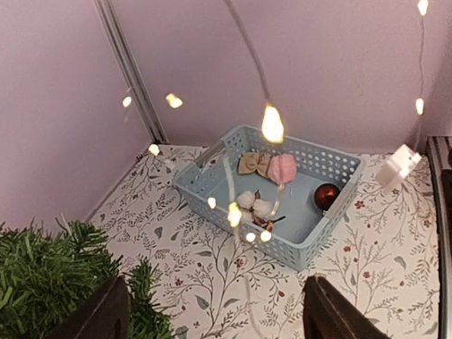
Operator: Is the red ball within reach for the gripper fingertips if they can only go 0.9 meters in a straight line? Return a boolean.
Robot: true
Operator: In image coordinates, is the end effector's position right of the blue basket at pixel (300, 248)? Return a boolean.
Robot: false
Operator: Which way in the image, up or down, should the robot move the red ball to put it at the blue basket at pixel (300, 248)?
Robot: down
